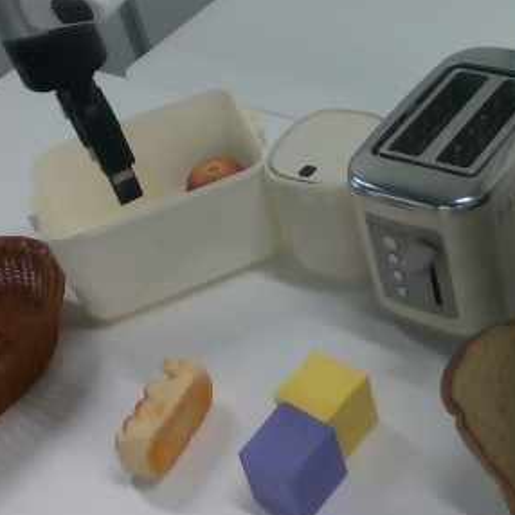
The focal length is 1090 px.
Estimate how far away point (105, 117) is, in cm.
86.7
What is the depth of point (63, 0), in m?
0.82
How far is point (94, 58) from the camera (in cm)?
88.6
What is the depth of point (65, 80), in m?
0.88
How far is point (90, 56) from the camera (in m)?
0.88
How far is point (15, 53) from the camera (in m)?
0.87
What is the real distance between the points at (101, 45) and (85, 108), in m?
0.06
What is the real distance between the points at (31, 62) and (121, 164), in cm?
10.8
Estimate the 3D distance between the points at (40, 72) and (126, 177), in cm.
11.3
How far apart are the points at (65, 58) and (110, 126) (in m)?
0.07
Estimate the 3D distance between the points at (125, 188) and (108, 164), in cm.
3.8
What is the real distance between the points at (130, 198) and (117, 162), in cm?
4.8
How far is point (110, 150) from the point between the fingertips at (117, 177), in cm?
4.4
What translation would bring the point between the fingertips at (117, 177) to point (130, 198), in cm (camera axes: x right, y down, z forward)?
1.9, 1.5, -5.0
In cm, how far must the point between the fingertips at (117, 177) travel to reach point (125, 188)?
6.0
